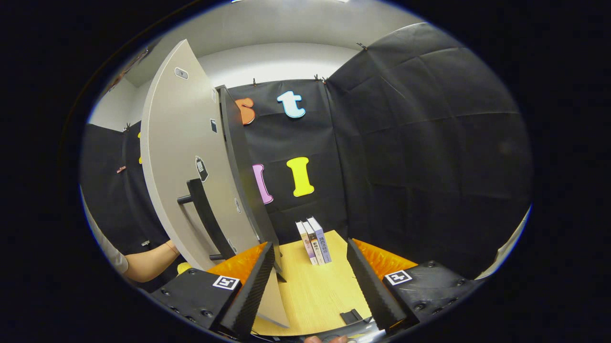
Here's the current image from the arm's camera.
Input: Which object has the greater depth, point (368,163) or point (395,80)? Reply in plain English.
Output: From the camera's viewpoint, the farther of point (368,163) and point (395,80) is point (368,163).
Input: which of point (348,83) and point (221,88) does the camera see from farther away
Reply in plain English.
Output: For point (348,83) versus point (221,88), the deeper object is point (348,83).
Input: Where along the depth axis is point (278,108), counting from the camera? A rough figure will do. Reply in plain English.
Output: The distance between the lens and point (278,108) is 1065 millimetres.
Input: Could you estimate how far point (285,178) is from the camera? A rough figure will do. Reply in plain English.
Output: The camera sees point (285,178) at a depth of 1085 millimetres.
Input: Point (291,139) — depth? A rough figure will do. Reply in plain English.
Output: The depth of point (291,139) is 1097 millimetres.
